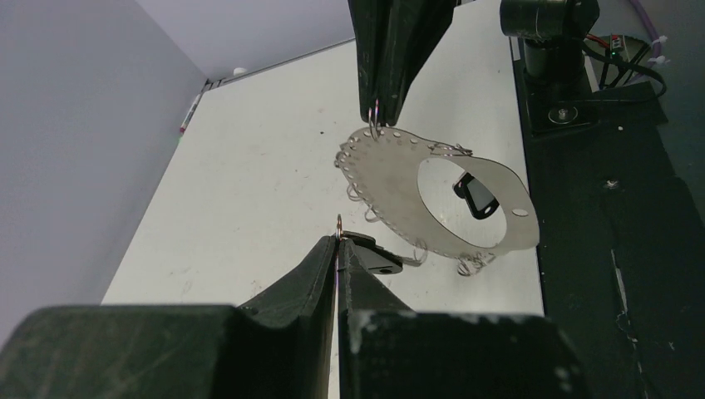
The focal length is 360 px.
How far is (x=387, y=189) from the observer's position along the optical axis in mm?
225

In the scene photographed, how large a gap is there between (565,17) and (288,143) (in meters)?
0.440

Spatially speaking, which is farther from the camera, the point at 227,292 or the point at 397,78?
the point at 227,292

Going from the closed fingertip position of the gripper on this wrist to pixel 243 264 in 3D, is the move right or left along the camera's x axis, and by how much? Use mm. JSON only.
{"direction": "left", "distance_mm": 154}

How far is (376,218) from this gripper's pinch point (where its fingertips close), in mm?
322

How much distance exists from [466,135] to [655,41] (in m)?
0.234

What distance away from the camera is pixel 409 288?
0.403 meters

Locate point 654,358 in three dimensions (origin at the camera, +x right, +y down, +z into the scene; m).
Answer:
(0.241, 0.123, 0.282)

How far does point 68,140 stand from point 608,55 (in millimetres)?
864

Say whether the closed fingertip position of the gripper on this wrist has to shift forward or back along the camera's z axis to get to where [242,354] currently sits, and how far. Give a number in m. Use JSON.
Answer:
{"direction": "back", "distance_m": 0.108}

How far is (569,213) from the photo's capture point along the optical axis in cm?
36.8

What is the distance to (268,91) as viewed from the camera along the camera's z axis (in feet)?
2.506

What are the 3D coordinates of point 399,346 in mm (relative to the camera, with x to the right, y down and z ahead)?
(4, 12, 31)

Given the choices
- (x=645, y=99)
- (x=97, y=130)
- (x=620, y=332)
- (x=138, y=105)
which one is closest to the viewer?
(x=620, y=332)

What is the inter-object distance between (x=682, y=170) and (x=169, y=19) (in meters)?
0.972

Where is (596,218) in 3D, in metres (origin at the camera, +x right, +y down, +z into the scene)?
(0.244, 0.014, 0.353)

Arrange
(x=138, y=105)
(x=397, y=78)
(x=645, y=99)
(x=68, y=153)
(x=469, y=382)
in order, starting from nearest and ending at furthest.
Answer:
(x=469, y=382) < (x=397, y=78) < (x=645, y=99) < (x=68, y=153) < (x=138, y=105)

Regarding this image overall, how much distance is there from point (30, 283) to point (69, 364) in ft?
2.465

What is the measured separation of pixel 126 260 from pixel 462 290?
61.4 cm

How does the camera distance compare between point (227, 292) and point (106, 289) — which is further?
point (106, 289)

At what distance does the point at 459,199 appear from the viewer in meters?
0.434

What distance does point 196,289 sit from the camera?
0.548m

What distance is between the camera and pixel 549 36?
0.372m

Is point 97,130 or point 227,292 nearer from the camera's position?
point 227,292

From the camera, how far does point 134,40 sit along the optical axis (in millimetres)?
786

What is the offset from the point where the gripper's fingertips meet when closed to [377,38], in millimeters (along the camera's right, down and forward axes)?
(18, -96, 21)

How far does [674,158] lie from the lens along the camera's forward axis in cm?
35.2
